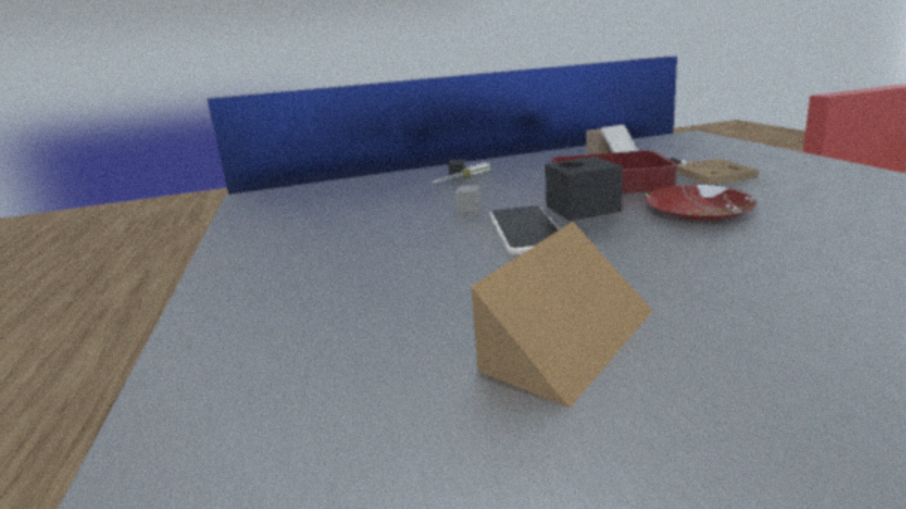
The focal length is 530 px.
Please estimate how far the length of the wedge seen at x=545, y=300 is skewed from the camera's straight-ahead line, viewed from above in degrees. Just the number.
42

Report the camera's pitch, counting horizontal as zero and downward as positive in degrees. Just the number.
23

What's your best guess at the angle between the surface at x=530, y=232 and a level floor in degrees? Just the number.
0

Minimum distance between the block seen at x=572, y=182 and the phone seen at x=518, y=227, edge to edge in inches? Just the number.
0.6

